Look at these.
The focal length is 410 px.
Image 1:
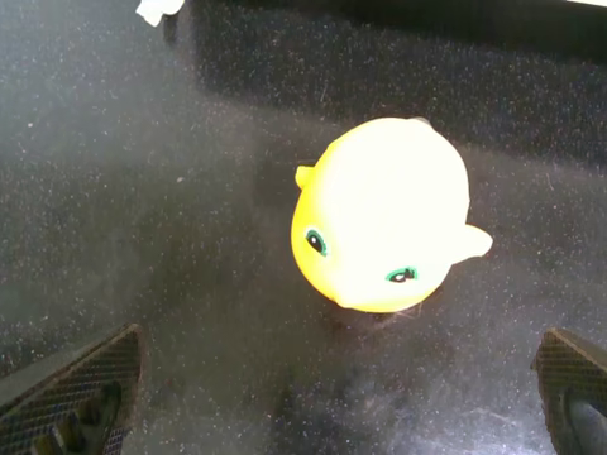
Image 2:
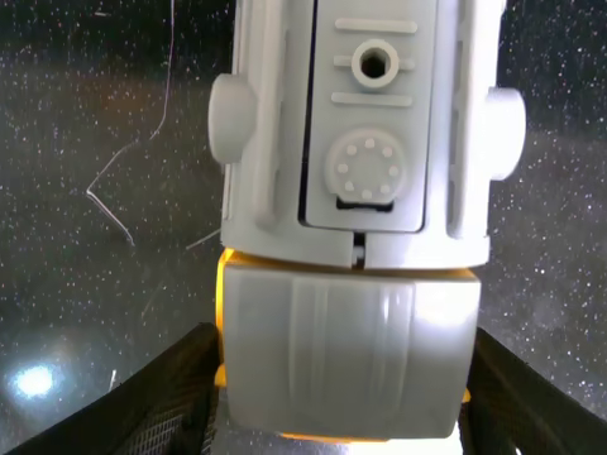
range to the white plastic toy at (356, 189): 7.0 centimetres
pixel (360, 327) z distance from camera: 7.2 centimetres
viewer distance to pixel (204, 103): 13.2 centimetres
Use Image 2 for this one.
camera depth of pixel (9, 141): 13.4 centimetres
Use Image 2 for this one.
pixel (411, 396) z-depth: 7.3 centimetres
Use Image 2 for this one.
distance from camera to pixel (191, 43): 13.3 centimetres
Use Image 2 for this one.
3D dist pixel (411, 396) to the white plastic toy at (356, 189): 3.9 centimetres
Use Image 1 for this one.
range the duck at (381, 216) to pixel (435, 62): 23.1 centimetres
